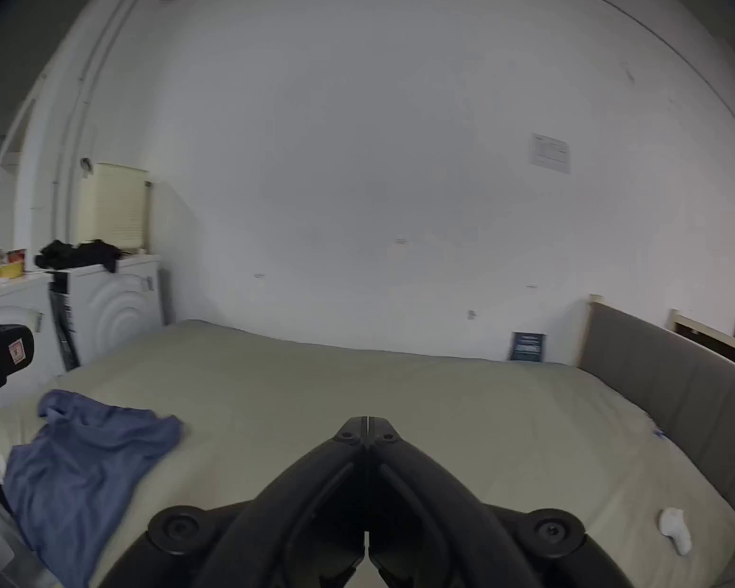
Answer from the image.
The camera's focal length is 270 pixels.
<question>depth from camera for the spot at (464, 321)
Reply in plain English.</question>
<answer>Approximately 111.9 cm.</answer>
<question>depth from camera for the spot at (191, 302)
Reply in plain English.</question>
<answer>Approximately 129.5 cm.</answer>
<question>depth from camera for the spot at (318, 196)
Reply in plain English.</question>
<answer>Approximately 111.2 cm.</answer>
